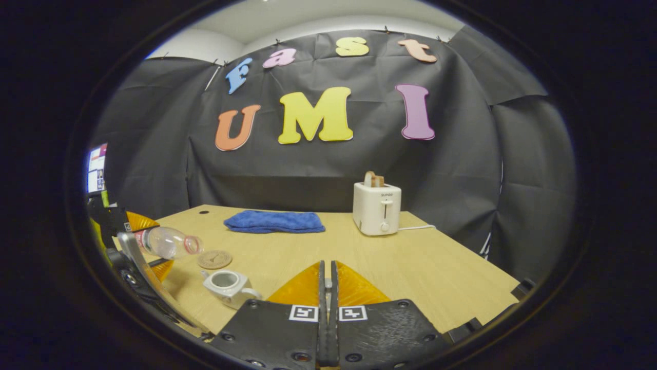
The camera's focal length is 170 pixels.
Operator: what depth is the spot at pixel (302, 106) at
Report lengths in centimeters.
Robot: 72.4 cm or so.
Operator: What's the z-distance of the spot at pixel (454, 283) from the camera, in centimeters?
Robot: Close to 22.2 cm.
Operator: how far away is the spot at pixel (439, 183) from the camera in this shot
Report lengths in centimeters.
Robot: Close to 63.9 cm.
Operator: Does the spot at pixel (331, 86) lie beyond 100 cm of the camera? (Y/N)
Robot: N.
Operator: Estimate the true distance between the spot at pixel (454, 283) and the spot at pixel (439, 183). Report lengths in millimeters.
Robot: It comes to 561 mm.
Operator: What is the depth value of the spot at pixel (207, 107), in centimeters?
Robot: It's roughly 82.9 cm from the lens.
